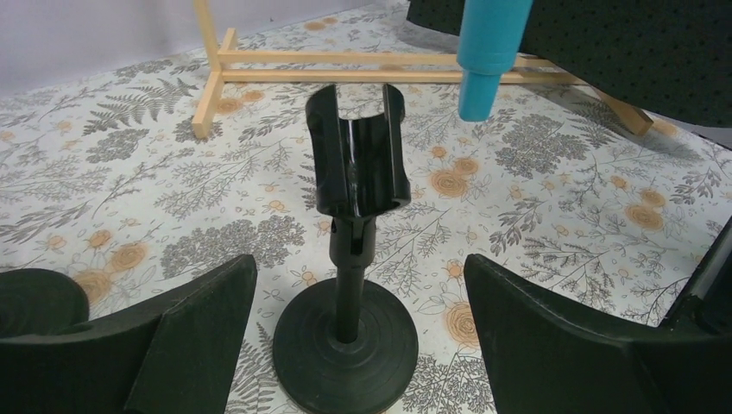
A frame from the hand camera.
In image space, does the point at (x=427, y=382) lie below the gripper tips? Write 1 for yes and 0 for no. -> 1
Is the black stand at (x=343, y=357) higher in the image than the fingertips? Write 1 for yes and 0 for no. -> 0
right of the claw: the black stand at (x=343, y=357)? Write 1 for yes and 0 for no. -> 0
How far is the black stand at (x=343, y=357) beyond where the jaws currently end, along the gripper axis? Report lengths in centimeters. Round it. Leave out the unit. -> 1
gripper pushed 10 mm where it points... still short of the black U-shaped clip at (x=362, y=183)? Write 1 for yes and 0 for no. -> 1
